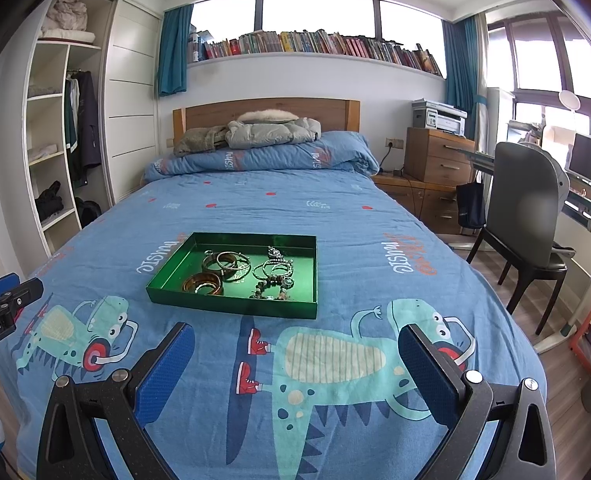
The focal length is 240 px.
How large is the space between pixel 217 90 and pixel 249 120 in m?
0.602

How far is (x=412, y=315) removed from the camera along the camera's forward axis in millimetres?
352

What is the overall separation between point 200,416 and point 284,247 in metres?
0.398

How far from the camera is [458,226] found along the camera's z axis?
176.7 cm

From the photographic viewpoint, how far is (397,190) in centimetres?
165.0

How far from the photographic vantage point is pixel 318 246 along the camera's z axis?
571mm

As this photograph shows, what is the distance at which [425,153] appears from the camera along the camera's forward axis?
5.136 ft

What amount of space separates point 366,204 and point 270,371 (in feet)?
2.423

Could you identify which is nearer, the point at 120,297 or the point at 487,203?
the point at 120,297

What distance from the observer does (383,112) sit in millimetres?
1763

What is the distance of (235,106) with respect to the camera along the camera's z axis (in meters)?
1.710

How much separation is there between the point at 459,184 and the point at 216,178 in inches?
72.33

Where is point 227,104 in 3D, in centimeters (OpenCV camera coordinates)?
(-55.8, -112.2, 170.0)

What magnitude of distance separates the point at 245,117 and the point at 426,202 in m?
1.496

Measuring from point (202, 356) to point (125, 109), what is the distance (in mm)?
1940

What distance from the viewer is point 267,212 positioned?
785 mm

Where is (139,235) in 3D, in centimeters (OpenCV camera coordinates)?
(-47.9, -1.9, 62.8)

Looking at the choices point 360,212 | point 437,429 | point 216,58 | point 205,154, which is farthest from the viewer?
point 216,58

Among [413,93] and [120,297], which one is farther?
[413,93]

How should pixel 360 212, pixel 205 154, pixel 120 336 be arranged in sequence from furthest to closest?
pixel 205 154 > pixel 360 212 > pixel 120 336

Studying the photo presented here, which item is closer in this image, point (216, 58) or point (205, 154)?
point (205, 154)

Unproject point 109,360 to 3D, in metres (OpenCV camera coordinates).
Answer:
(-0.293, 0.183, 0.255)

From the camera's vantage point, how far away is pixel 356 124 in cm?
175.7
